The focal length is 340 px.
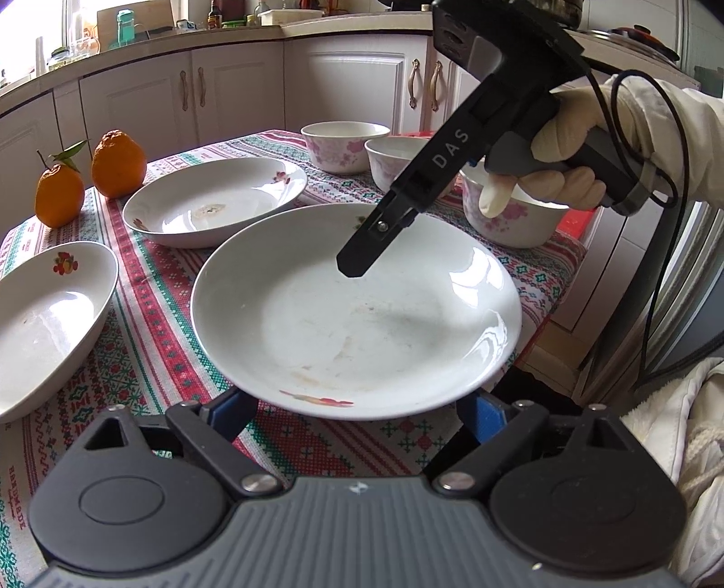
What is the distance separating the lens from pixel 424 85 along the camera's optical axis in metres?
0.749

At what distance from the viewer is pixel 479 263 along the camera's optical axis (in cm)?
18.7

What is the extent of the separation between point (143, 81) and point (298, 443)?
1136 mm

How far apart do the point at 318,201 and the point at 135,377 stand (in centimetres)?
24.6

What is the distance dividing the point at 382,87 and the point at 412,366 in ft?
3.103

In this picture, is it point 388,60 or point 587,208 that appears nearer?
point 587,208

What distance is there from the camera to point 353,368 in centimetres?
16.3

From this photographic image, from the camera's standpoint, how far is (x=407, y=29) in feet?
2.151

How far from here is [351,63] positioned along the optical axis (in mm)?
855

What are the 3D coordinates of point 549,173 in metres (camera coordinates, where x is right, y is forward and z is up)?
(0.113, 0.165, 0.077)

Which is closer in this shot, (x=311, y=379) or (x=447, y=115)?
(x=311, y=379)

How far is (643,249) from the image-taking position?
570 millimetres

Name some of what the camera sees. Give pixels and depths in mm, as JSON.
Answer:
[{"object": "large white plate", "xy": [357, 325], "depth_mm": 183}, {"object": "patterned tablecloth", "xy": [150, 290], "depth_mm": 218}]

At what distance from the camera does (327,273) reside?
0.212 m

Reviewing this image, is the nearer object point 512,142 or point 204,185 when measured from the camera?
point 512,142

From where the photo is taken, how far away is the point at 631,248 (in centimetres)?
59.4

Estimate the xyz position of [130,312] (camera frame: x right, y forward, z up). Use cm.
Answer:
(-16.0, 19.9, -0.6)

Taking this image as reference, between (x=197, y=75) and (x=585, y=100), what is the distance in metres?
1.155
